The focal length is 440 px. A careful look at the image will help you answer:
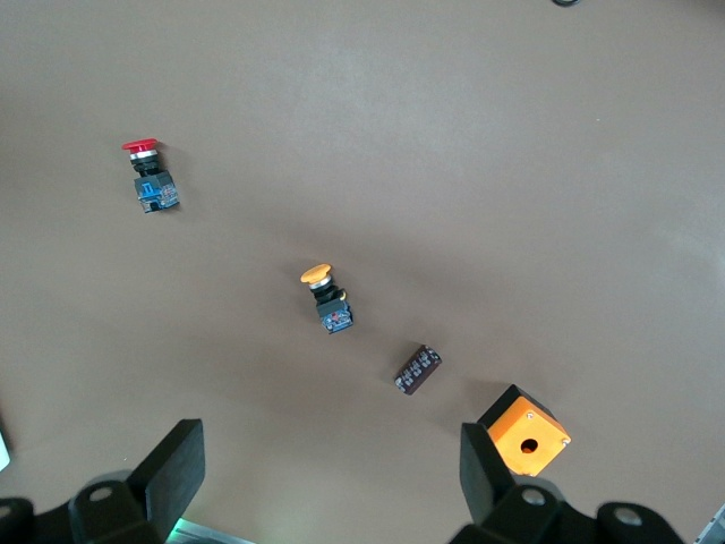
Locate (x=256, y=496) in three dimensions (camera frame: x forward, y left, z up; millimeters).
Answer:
(632, 158, -324)

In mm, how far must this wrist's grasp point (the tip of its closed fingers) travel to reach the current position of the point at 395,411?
453

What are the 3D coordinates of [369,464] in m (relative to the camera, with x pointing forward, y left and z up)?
(0.616, -0.006, -0.268)

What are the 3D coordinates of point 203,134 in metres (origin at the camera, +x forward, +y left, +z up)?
(0.509, 0.189, 0.163)

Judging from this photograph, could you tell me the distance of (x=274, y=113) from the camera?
1.647ft

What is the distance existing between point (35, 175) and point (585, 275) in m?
0.682

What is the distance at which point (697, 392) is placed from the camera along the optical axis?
1.913ft

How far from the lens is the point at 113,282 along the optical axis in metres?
0.554

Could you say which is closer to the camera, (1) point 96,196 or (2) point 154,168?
(2) point 154,168

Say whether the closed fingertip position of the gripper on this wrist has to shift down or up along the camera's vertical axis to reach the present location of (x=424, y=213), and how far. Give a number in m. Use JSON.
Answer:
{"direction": "up", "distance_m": 0.132}

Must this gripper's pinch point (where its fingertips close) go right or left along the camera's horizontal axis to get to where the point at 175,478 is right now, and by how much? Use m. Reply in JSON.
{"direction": "left", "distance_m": 0.045}

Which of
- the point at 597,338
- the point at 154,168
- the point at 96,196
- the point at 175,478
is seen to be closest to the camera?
the point at 175,478

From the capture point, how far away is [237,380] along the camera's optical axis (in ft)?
1.923

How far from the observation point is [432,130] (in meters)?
0.505

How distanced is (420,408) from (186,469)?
19.35 inches

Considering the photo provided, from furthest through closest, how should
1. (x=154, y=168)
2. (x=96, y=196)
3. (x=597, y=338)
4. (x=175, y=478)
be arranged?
(x=597, y=338)
(x=96, y=196)
(x=154, y=168)
(x=175, y=478)

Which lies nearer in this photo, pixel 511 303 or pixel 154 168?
pixel 154 168

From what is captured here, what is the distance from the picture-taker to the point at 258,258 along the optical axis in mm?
545

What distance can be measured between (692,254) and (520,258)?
213 mm

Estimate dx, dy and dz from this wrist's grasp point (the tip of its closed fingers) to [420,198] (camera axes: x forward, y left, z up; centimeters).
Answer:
(36.0, -7.7, 14.9)

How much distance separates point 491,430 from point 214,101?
1.713 feet

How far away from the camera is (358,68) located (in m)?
0.489

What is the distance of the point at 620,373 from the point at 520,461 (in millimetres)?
181

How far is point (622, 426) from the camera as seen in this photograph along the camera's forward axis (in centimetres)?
59.7

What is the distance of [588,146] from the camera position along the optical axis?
0.506m

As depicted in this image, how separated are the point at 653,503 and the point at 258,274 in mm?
645
